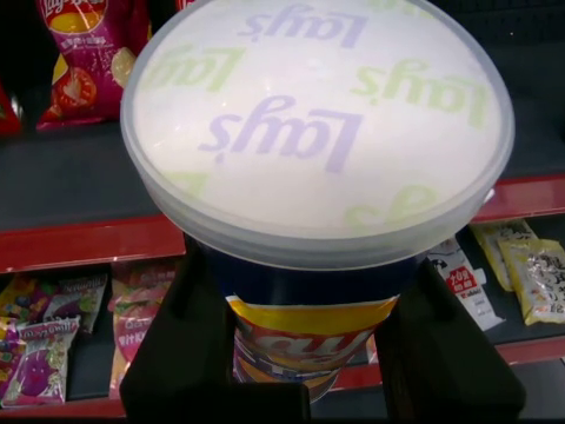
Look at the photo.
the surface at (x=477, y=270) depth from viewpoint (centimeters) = 75.7
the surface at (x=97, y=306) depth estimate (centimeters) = 72.5
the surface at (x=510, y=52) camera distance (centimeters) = 57.7
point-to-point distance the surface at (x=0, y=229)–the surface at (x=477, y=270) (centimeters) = 77.4
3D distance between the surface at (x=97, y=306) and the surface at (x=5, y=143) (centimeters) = 39.7
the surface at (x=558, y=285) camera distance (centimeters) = 75.1
